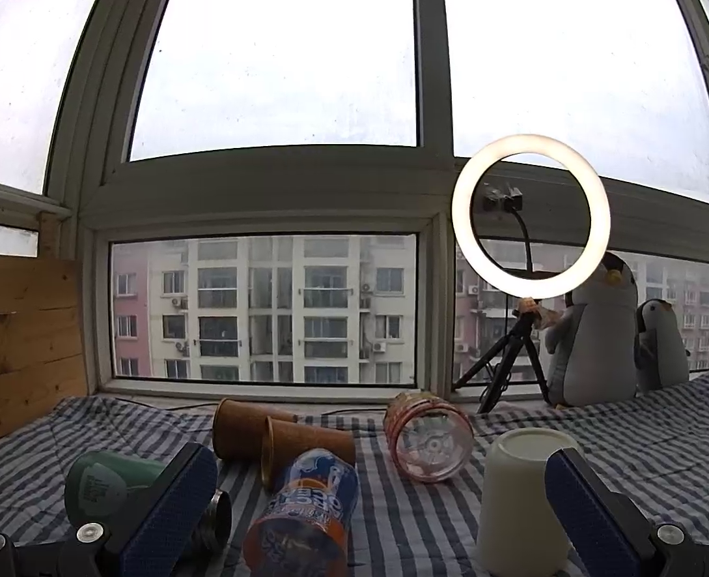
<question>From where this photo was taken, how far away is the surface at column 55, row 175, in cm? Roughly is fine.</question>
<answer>The camera is 64 centimeters from the surface at column 55, row 175.</answer>
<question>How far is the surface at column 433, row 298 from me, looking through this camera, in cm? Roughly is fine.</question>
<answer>That's 70 centimeters.</answer>
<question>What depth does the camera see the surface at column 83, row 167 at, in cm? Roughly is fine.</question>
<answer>The depth is 68 centimeters.</answer>
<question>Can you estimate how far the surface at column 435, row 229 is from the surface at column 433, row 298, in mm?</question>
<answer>About 122 millimeters apart.</answer>
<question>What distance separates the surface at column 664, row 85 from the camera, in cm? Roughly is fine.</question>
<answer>It's about 74 centimeters away.</answer>
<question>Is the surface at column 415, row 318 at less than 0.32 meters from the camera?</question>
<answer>No.</answer>
